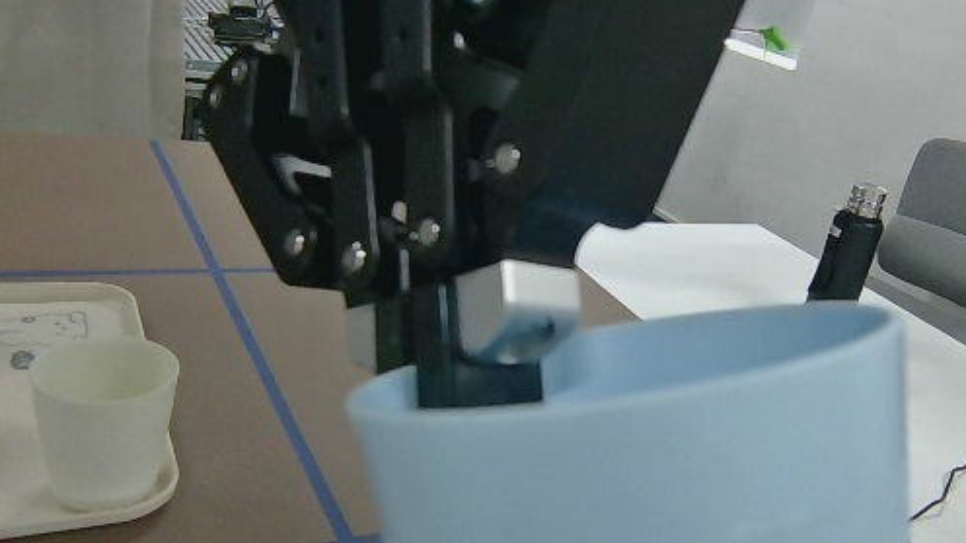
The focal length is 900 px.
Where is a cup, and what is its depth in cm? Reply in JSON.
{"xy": [106, 438], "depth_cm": 50.1}
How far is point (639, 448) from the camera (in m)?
0.110
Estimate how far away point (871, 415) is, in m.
0.119
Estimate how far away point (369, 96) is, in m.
0.169
